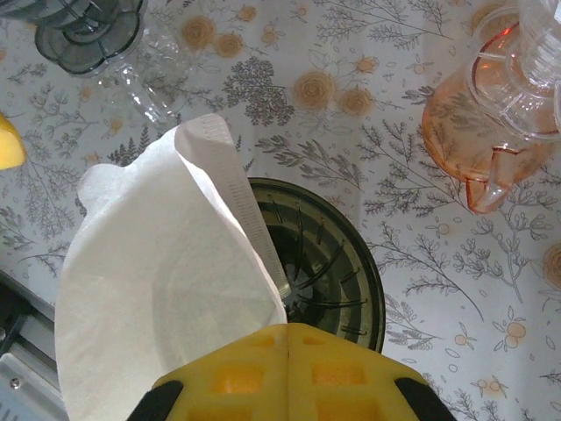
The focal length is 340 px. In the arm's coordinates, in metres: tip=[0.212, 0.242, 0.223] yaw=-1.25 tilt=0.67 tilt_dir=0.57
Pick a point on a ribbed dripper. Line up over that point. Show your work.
Ribbed dripper: at (337, 258)
Spot straight below the gripper: (330, 300)
Gap right in the picture: about 0.013 m
Gap up in the picture: about 0.025 m
Picture right, in the arm's axes = (cos(yaw), sin(yaw)) = (cos(-1.25), sin(-1.25)) = (0.315, -0.949)
Picture up, in the arm's axes = (-sin(yaw), cos(yaw)) = (0.949, 0.315)
Move = gap right * picture right + gap up * picture up = 0.013 * (0.315, -0.949) + 0.025 * (0.949, 0.315) = (0.028, -0.004) m
Target = tip + move = (0.212, 0.242) + (0.028, -0.004) = (0.240, 0.238) m
Length of the move = sqrt(0.028^2 + (-0.004)^2) = 0.028 m
Lined up to begin with (within 0.02 m)? 0.028 >= 0.02, so no
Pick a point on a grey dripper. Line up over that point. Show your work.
Grey dripper: at (88, 30)
Spot straight below the gripper: (330, 300)
Gap right in the picture: about -0.162 m
Gap up in the picture: about 0.200 m
Picture right, in the arm's axes = (cos(yaw), sin(yaw)) = (cos(-1.25), sin(-1.25)) = (0.315, -0.949)
Picture up, in the arm's axes = (-sin(yaw), cos(yaw)) = (0.949, 0.315)
Move = gap right * picture right + gap up * picture up = -0.162 * (0.315, -0.949) + 0.200 * (0.949, 0.315) = (0.139, 0.217) m
Target = tip + move = (0.212, 0.242) + (0.139, 0.217) = (0.351, 0.459) m
Length of the move = sqrt(0.139^2 + 0.217^2) = 0.258 m
Lined up to begin with (within 0.02 m)? 0.258 >= 0.02, so no
